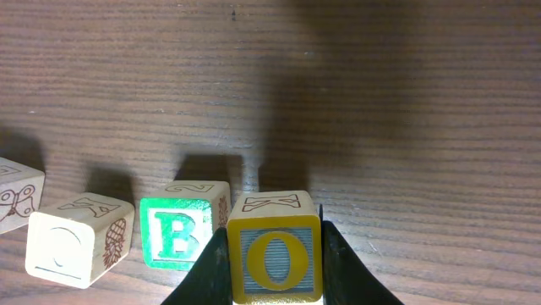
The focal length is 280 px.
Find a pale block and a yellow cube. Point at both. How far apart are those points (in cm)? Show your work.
Pale block: at (79, 229), depth ≈ 11.5 cm
Yellow cube: at (273, 224), depth ≈ 8.4 cm
Offset across the image ≈ 8.2 cm
Depth offset = 11.5 − 8.4 = 3.1 cm
Straight-line distance = √(offset across the image² + depth offset²) = √(8.2² + 3.1²) = 8.8 cm
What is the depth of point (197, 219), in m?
0.108
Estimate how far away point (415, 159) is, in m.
0.124
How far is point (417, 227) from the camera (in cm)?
12.8
